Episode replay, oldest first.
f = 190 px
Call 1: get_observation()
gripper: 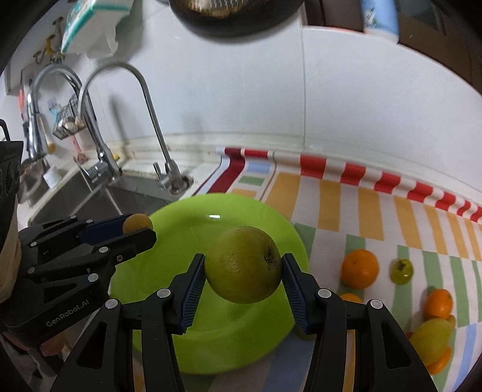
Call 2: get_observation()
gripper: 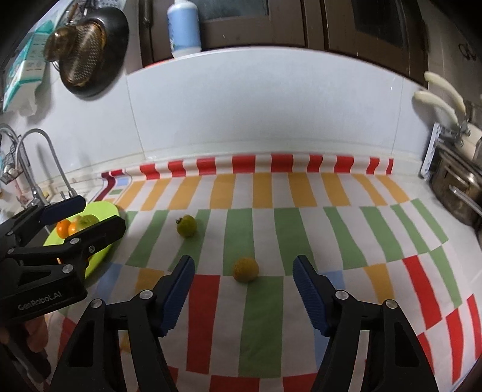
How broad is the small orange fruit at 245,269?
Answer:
2.7 centimetres
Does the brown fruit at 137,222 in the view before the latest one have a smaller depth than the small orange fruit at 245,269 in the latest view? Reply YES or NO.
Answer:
YES
